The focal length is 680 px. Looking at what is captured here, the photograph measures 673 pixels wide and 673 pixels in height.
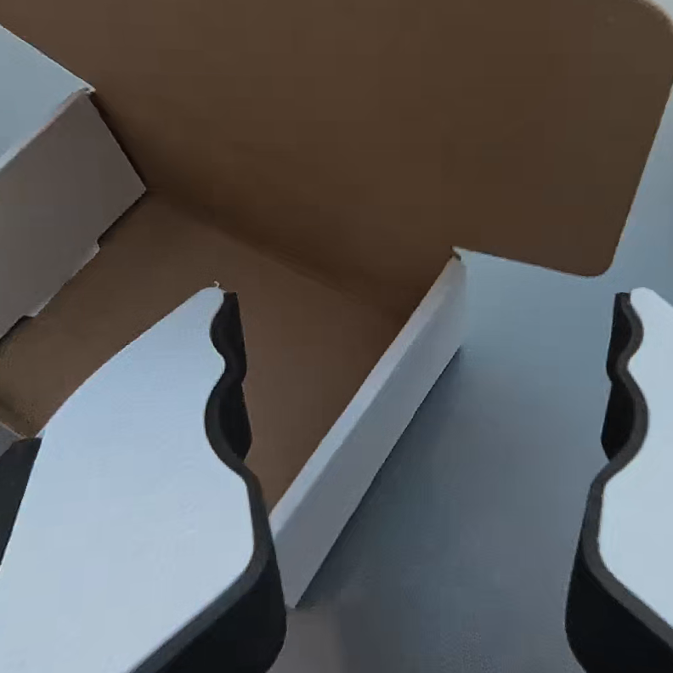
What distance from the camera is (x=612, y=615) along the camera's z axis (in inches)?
2.64

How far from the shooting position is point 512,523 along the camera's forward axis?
211mm

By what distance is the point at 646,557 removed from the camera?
0.069 meters

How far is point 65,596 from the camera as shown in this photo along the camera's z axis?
0.241 feet

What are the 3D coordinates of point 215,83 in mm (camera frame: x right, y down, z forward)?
(-32, -71, 198)

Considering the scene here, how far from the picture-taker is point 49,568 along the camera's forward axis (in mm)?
77

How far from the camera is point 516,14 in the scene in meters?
0.120

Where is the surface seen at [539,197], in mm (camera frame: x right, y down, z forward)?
(49, -33, 155)

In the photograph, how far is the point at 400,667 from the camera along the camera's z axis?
0.200 metres

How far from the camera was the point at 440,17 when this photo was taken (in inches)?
5.14

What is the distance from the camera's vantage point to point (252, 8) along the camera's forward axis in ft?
0.530
